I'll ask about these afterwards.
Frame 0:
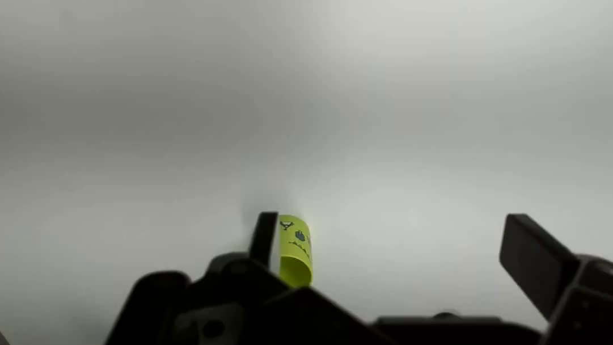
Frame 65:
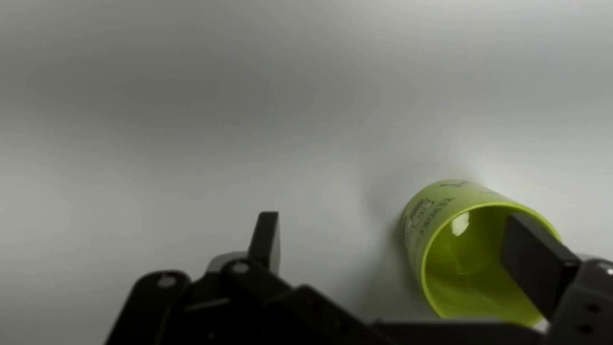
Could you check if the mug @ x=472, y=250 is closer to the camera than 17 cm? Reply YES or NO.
NO
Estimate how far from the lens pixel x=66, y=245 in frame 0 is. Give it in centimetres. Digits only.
66.6
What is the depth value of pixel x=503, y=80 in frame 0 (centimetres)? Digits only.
55.0
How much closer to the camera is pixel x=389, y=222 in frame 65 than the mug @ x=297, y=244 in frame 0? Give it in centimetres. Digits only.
26.7
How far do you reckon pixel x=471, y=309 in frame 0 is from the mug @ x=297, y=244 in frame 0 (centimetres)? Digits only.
41.4
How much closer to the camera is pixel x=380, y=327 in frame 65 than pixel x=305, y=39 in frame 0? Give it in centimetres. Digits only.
41.9
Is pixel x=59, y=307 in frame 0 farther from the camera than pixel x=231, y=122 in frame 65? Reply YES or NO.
YES
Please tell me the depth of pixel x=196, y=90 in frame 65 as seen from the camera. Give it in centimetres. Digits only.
33.0
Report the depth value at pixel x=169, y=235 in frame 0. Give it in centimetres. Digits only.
66.5
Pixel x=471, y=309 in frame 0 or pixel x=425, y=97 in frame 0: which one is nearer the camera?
pixel x=425, y=97 in frame 0
